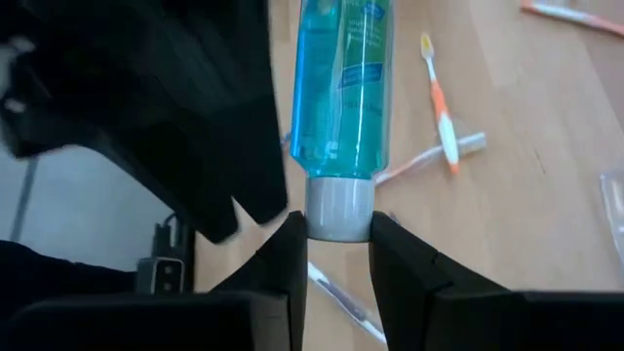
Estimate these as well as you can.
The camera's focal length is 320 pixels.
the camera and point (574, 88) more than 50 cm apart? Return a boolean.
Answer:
false
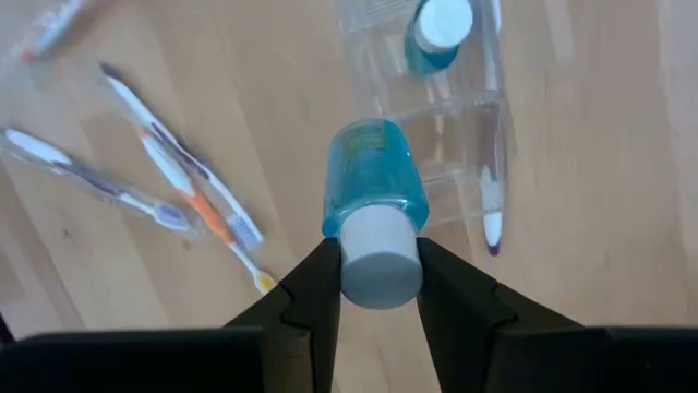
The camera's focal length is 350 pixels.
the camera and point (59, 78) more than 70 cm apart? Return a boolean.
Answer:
false
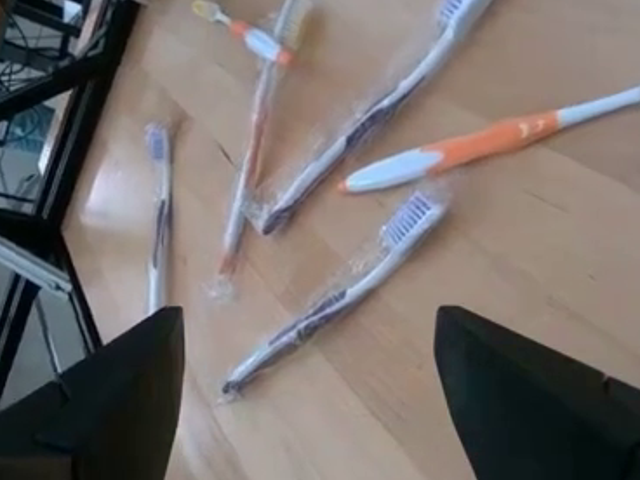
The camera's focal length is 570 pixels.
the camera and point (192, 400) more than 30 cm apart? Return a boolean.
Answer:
true
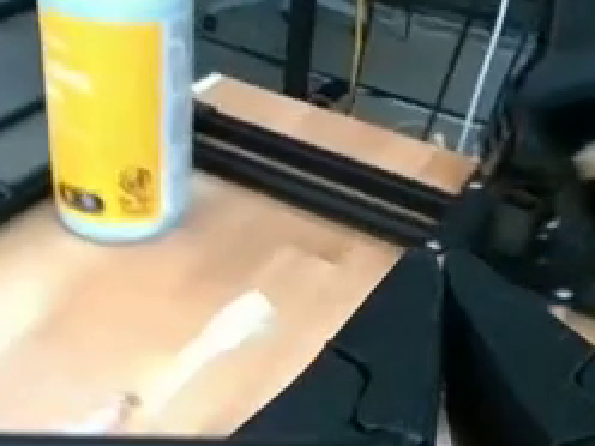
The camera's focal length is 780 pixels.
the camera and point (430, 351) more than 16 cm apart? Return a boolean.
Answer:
false
